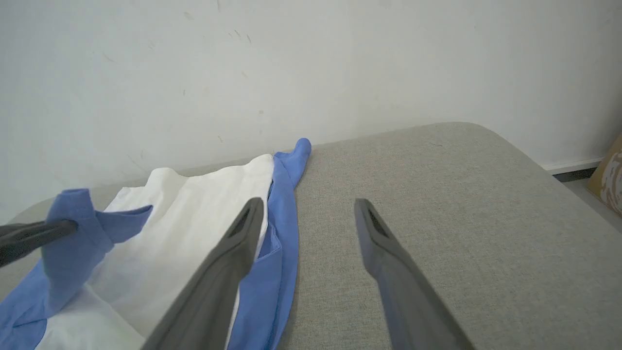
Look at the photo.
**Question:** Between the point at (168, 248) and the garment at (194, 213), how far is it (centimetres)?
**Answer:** 6.2 centimetres

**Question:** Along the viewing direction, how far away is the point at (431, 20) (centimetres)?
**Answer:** 46.3 centimetres

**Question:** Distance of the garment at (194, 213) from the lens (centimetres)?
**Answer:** 36.1 centimetres

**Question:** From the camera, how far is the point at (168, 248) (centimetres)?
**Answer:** 31.3 centimetres

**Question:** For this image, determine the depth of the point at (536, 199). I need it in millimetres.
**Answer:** 278 millimetres

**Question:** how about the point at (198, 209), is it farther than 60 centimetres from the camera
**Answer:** No

